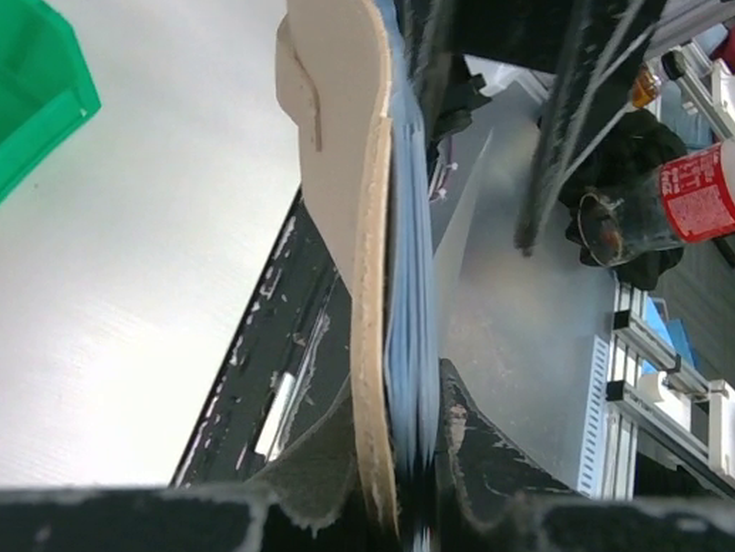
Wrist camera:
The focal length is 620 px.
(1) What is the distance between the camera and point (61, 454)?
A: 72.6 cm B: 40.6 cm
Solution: B: 40.6 cm
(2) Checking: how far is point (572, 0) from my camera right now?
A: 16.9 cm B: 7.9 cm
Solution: A: 16.9 cm
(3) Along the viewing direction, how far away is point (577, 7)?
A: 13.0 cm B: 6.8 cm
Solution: A: 13.0 cm
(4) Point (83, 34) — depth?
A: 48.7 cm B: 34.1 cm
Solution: A: 48.7 cm
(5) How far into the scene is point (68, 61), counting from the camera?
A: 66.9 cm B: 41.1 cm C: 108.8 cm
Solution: B: 41.1 cm
